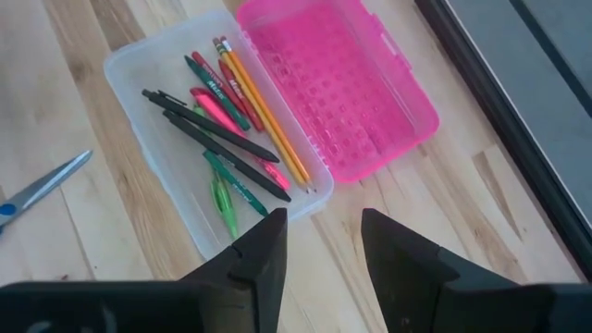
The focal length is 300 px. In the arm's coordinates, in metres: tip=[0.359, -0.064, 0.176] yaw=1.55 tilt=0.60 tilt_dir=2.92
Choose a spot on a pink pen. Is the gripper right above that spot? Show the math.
Pink pen: at (200, 92)
Spot straight below the gripper: (282, 231)
Offset right in the picture ≈ -0.085 m
Offset up in the picture ≈ 0.134 m
Picture right, in the arm's axes = (cos(yaw), sin(yaw)) = (cos(1.55), sin(1.55)) = (0.021, 1.000)
Picture up, in the arm's axes = (-sin(yaw), cos(yaw)) = (-1.000, 0.021)
Move = offset right × picture right + offset up × picture up = -0.085 × (0.021, 1.000) + 0.134 × (-1.000, 0.021) = (-0.136, -0.082) m
Goal = tip + move = (0.359, -0.064) + (-0.136, -0.082) = (0.223, -0.146) m
Distance to move = √((-0.136)² + (-0.082)²) = 0.159 m
Lined up (within 0.02 m)? 0.159 ≥ 0.02, so no
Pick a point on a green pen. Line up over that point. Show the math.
Green pen: at (200, 72)
Spot straight below the gripper: (282, 231)
Offset right in the picture ≈ -0.087 m
Offset up in the picture ≈ 0.158 m
Picture right, in the arm's axes = (cos(yaw), sin(yaw)) = (cos(1.55), sin(1.55)) = (0.021, 1.000)
Picture up, in the arm's axes = (-sin(yaw), cos(yaw)) = (-1.000, 0.021)
Move = offset right × picture right + offset up × picture up = -0.087 × (0.021, 1.000) + 0.158 × (-1.000, 0.021) = (-0.160, -0.084) m
Goal = tip + move = (0.359, -0.064) + (-0.160, -0.084) = (0.199, -0.148) m
Distance to move = √((-0.160)² + (-0.084)²) = 0.181 m
Lined up already (within 0.02 m)? 0.181 ≥ 0.02, so no
